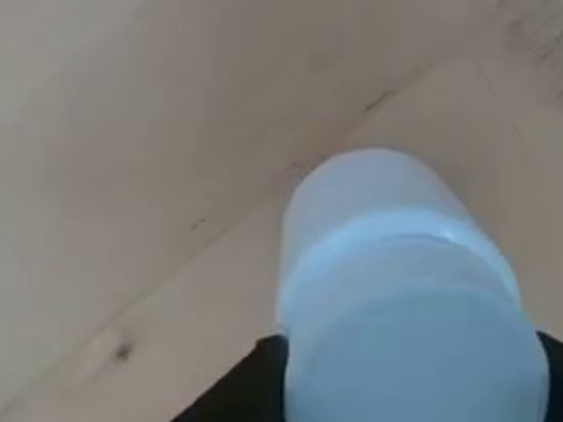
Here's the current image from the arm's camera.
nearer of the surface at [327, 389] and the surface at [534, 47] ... the surface at [327, 389]
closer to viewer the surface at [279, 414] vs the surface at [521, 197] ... the surface at [279, 414]
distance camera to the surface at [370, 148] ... 0.153 meters
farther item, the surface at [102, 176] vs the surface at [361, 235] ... the surface at [102, 176]
